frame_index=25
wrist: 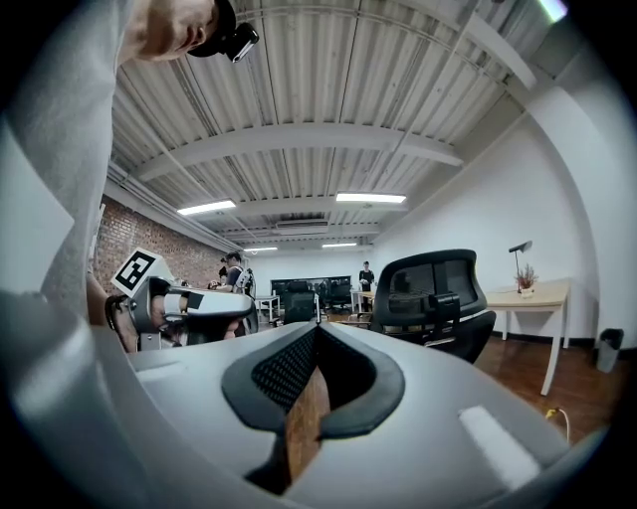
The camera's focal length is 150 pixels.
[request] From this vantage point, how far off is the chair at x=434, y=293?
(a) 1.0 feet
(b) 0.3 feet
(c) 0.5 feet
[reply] (a)
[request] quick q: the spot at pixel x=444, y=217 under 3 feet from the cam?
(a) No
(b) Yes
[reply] (a)
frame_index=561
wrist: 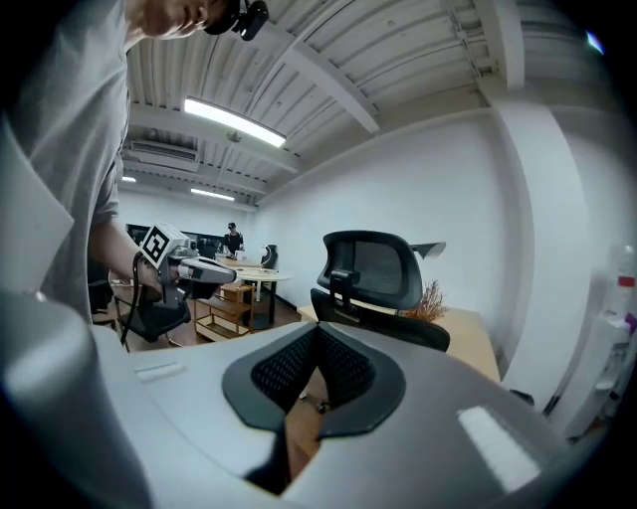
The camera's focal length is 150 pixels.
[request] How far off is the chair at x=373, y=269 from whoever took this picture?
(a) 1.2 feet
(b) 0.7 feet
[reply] (a)
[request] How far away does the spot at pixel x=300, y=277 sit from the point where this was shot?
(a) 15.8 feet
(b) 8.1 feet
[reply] (b)
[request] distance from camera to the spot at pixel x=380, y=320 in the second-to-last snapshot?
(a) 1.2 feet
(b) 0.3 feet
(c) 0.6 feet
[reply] (a)
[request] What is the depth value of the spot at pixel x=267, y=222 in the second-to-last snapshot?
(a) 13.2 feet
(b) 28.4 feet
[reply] (a)
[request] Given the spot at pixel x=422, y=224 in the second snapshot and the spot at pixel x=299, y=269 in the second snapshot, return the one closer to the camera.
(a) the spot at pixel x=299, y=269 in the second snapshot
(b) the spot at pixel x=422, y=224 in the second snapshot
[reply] (b)
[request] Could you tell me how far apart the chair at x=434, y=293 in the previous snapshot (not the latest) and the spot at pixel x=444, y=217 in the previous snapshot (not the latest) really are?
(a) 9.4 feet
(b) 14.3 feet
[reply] (a)
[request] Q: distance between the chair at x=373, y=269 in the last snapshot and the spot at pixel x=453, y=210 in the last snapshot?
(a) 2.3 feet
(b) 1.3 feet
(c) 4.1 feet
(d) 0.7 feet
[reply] (c)
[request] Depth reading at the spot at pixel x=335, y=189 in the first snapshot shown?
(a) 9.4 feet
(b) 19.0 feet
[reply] (a)
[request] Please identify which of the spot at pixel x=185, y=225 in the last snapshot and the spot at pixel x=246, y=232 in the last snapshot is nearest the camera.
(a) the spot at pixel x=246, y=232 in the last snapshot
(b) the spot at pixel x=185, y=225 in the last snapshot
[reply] (b)
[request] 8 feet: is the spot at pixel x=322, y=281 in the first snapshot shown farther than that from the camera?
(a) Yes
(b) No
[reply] (a)
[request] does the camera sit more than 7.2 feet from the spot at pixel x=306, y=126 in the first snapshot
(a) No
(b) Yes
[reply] (a)
